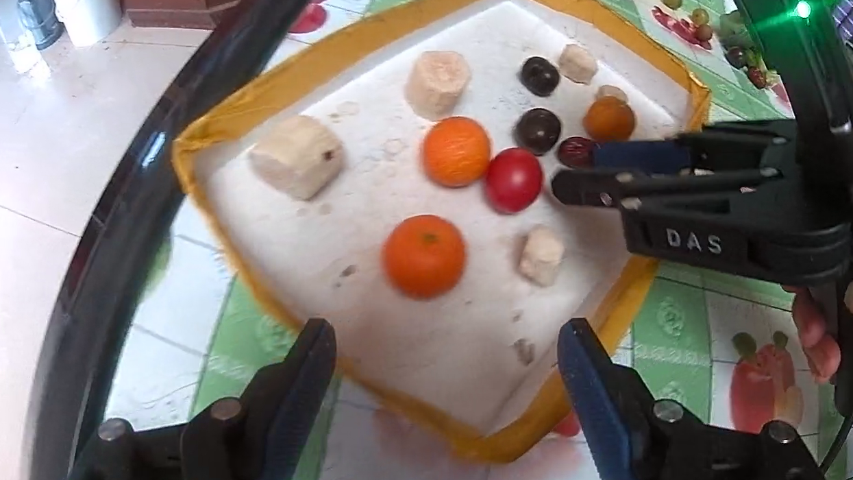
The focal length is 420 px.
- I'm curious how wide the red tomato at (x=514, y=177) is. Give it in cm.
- Approx. 2.8 cm
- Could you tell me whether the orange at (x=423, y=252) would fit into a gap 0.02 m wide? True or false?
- False
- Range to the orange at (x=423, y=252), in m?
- Approx. 0.165 m
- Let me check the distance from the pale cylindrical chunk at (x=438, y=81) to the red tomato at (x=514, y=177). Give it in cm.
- Approx. 6.4 cm
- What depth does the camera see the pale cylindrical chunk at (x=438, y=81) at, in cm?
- Approx. 20.9 cm
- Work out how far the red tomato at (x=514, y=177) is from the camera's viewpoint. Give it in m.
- Approx. 0.197 m
